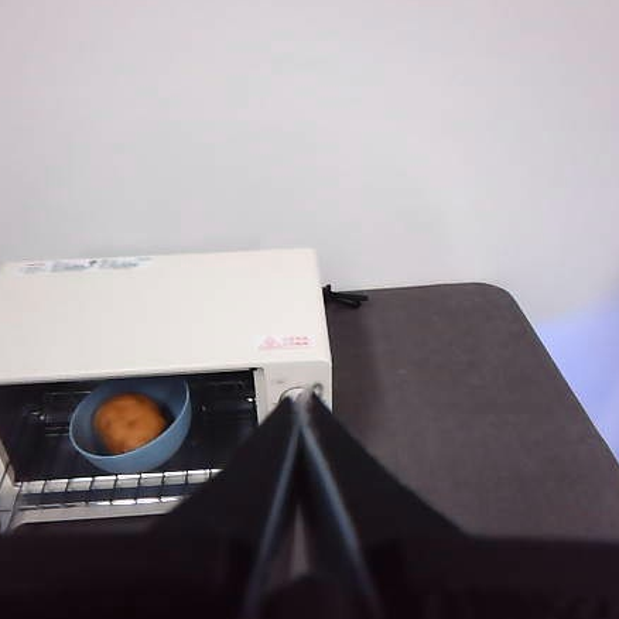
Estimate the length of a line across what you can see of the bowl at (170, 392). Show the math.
Physical size ≈ 11.4 cm
Edges: (69, 425), (188, 425)
Apparent size = 188 - 69 = 119 px
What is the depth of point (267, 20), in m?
0.80
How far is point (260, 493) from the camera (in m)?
0.09
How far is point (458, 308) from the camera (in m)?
0.99
